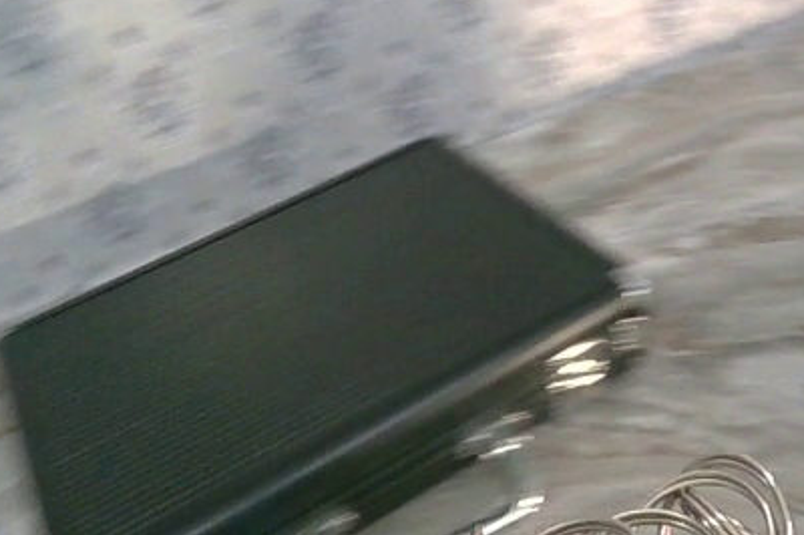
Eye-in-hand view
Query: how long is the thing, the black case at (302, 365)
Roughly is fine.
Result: roughly 28 cm
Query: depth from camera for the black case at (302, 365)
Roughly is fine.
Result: roughly 38 cm
